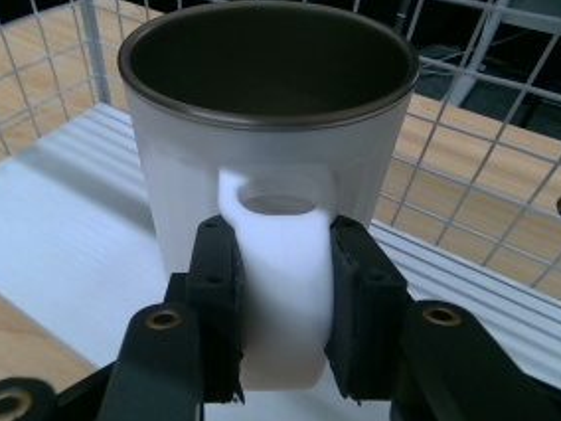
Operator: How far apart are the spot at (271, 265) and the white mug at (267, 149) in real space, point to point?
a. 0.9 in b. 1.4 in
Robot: a
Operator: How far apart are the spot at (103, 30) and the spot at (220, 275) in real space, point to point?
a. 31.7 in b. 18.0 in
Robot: b
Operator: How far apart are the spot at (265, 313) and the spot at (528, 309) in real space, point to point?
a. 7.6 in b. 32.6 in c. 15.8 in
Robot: a
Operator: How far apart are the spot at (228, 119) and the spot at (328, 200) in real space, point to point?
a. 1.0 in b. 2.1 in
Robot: a
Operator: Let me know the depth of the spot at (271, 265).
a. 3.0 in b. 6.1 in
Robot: a
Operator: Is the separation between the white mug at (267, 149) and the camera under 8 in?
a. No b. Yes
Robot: b
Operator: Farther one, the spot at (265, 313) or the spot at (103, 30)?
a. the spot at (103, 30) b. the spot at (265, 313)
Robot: a
